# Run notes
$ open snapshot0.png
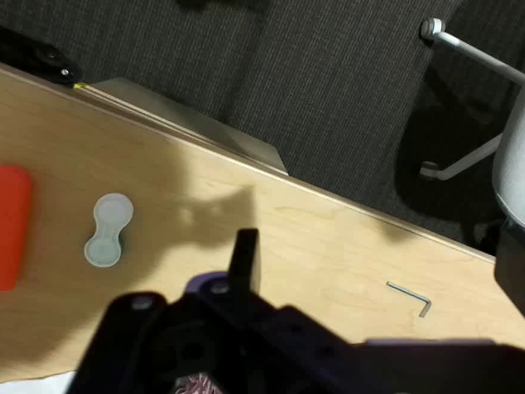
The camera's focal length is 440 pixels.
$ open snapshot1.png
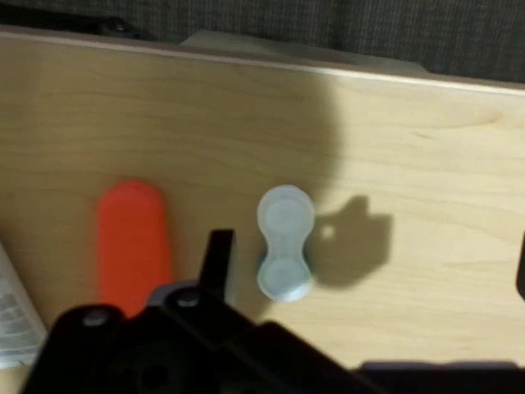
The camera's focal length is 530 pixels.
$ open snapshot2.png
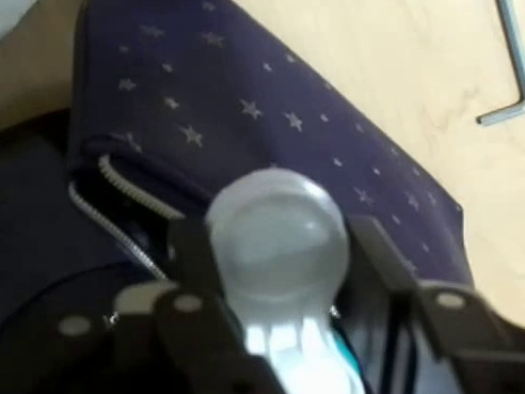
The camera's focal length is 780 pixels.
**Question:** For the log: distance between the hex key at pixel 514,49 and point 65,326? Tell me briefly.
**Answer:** Estimated: 253 millimeters.

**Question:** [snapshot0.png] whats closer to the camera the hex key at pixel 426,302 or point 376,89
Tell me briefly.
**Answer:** Closer: the hex key at pixel 426,302

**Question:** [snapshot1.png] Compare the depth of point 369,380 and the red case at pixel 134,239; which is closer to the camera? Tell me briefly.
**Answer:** That's point 369,380.

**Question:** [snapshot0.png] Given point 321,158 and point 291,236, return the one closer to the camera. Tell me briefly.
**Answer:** Should be point 291,236.

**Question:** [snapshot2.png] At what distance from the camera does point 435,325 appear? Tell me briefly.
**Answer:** 130 millimeters.

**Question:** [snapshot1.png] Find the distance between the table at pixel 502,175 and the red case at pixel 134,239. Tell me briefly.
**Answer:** Best guess: 198 millimeters.

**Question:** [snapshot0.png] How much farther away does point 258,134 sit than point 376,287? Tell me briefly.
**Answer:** About 713 millimeters further away.

